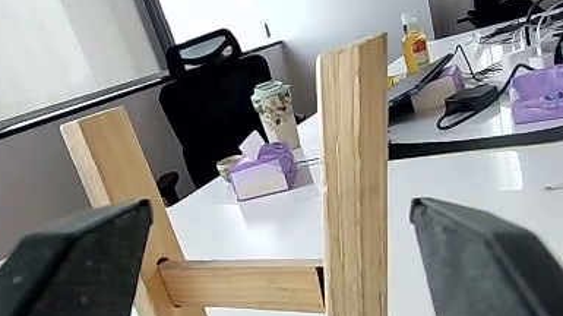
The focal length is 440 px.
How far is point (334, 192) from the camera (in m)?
0.14
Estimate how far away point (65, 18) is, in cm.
172.5
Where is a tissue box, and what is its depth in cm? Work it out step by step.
Position in the image: (262, 174)
Edge pixels: (231, 182), (295, 161)
Size in pixels = sqrt((295 - 231)^2 + (182 - 161)^2) = 67 px
Real size: about 11.5 cm
Depth = focal length * real size / size in pixels = 440 * 11.5 / 67 = 75.5 cm
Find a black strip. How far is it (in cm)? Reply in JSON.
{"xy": [430, 148], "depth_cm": 71.4}
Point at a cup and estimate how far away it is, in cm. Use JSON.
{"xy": [271, 100], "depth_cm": 93.4}
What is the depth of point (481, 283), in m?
0.07
